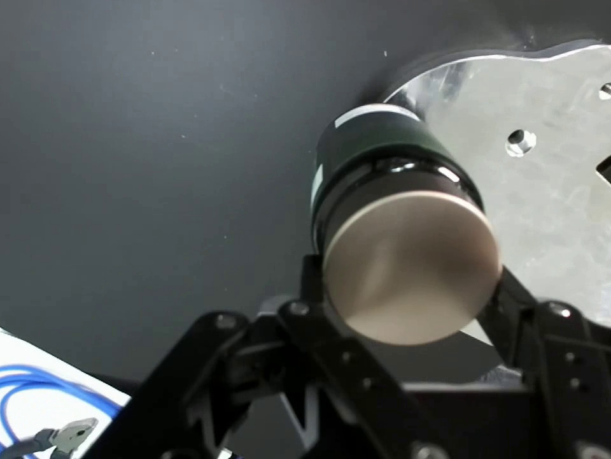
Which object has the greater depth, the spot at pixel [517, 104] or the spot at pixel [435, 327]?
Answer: the spot at pixel [517, 104]
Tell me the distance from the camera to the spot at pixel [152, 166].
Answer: approx. 306 millimeters
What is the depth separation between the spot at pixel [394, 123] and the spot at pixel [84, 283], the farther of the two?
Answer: approx. 171 millimeters
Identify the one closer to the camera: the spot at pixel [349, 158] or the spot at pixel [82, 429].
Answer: the spot at pixel [349, 158]
